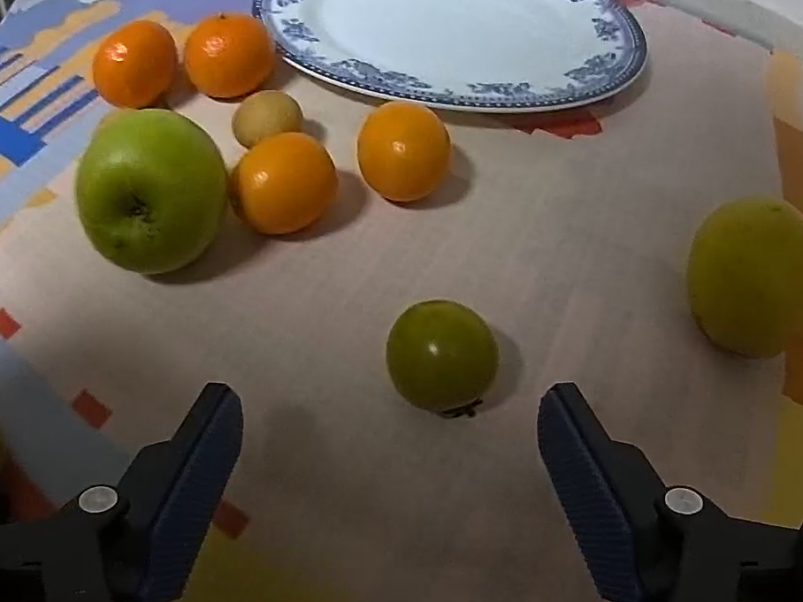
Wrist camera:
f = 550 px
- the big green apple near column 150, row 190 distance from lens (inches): 5.4
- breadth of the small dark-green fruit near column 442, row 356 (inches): 1.1
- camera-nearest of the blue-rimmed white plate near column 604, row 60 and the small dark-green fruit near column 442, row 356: small dark-green fruit
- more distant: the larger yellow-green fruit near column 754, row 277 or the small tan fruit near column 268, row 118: small tan fruit
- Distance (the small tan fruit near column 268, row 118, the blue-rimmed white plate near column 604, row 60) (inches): 6.7
